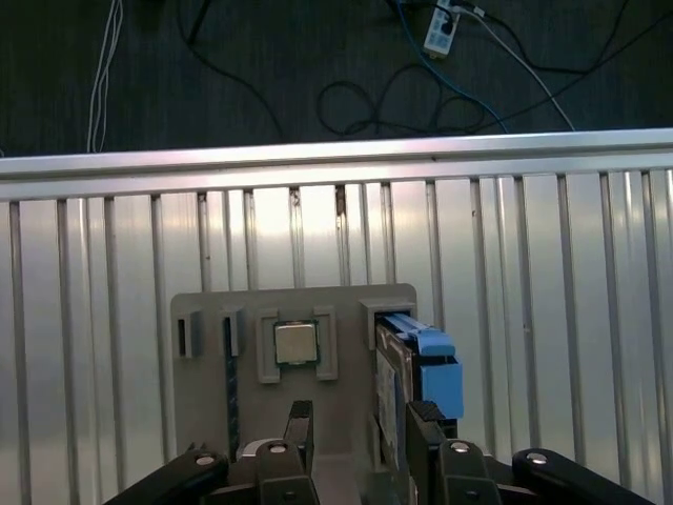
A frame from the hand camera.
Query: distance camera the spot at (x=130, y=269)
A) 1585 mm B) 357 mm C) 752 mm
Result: B
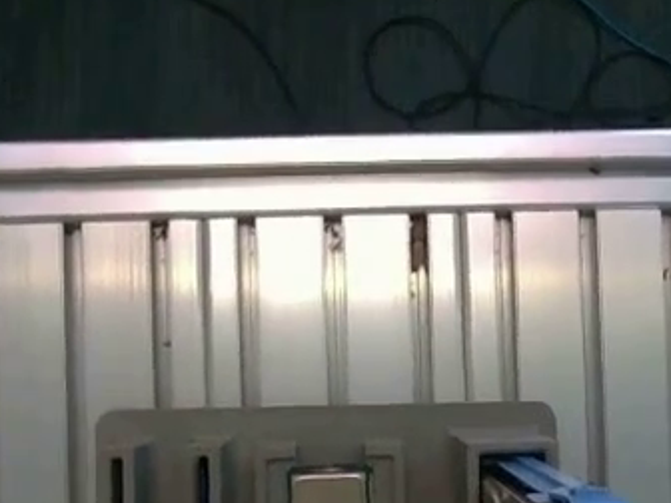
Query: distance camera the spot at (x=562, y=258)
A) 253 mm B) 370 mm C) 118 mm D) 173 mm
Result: B
